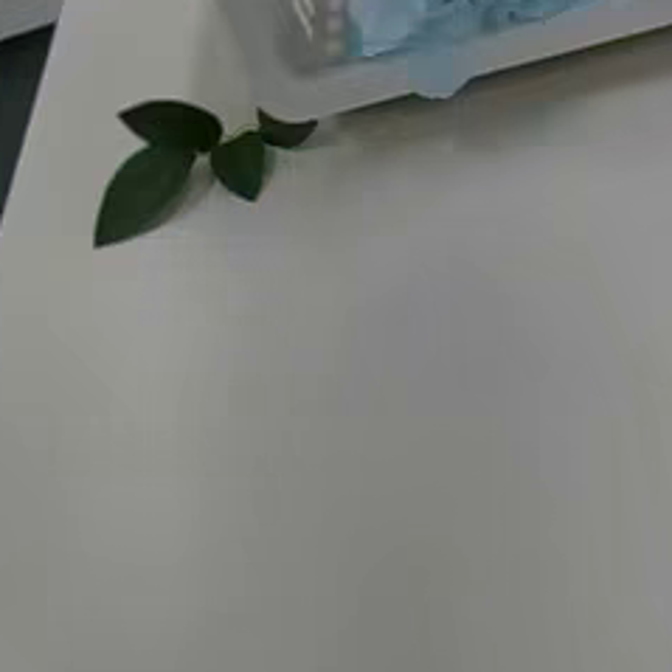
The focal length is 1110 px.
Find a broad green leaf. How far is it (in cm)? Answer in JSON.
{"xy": [139, 195], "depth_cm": 61.7}
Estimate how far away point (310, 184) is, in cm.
58.6
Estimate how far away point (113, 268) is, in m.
0.59
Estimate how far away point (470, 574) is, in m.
0.40
